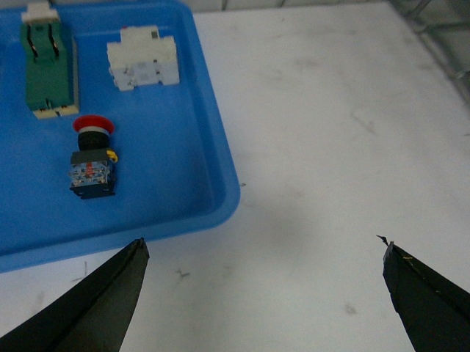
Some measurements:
In standard image coordinates, is the x value of the green terminal block seen at (51, 70) less than half the image width?

Yes.

If the picture were rotated 90 degrees clockwise, would the white blocky component appear below or above the green terminal block seen at (51, 70)?

Below.

If I poke the button seen at (92, 158) on its left side, will it slide toward the centre of the photo?

Yes.

To slide the button seen at (92, 158) toward the centre of the photo, which side of it should I push, left or right?

Left.

